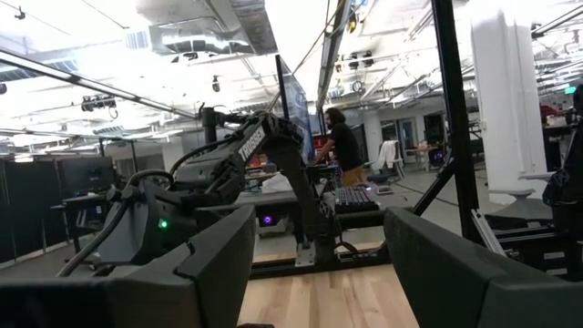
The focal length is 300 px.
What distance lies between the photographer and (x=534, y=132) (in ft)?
9.974

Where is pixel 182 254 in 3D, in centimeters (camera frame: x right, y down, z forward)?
(-2.6, 2.0, 6.8)

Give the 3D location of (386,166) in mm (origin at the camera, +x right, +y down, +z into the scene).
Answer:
(1415, -9, 4510)

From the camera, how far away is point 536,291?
0.155ft

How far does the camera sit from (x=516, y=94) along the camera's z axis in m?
2.993

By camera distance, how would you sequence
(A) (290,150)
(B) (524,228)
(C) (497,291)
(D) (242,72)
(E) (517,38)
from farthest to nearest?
(D) (242,72), (E) (517,38), (B) (524,228), (A) (290,150), (C) (497,291)

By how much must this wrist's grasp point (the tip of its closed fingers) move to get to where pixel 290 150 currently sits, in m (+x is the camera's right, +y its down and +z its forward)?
(-0.018, -0.051, 0.478)

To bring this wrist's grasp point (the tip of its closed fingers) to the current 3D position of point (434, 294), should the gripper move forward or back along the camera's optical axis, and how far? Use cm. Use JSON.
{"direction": "back", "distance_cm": 3.5}

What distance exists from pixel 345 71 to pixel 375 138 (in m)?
1.231

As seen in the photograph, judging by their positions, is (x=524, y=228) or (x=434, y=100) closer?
(x=524, y=228)

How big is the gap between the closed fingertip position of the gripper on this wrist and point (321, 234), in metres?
0.631

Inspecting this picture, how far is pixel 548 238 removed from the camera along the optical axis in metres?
0.656

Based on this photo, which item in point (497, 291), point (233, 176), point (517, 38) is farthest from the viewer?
point (517, 38)

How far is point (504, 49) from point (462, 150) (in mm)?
3193

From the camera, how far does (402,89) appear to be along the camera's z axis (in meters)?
4.846

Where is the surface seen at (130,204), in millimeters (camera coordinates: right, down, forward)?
(-155, 36, 278)

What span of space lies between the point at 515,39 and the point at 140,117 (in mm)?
5169

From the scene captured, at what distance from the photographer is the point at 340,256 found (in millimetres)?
750

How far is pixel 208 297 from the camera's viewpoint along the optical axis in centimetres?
6.3

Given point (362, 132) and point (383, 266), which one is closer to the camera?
point (383, 266)

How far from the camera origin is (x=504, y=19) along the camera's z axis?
2989mm

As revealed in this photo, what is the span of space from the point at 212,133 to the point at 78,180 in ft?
10.322

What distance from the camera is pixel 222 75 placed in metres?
4.703

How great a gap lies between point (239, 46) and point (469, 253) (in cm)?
385.0

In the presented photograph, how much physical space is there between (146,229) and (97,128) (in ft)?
18.192

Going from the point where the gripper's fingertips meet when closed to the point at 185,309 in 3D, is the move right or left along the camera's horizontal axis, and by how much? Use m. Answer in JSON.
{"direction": "left", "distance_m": 0.030}

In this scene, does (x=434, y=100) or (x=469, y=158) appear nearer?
(x=469, y=158)
